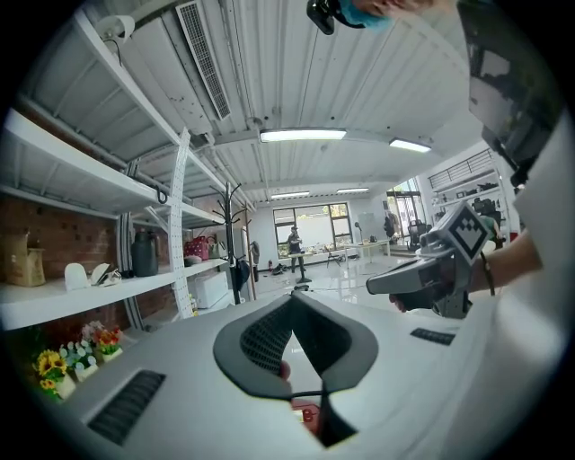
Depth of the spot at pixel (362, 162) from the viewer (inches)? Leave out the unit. 120.8
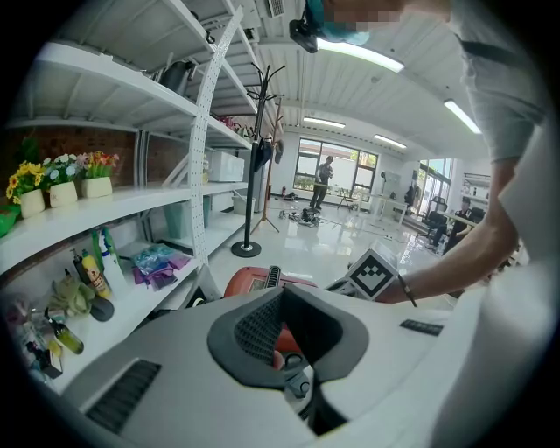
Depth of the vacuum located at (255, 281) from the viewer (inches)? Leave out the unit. 12.8
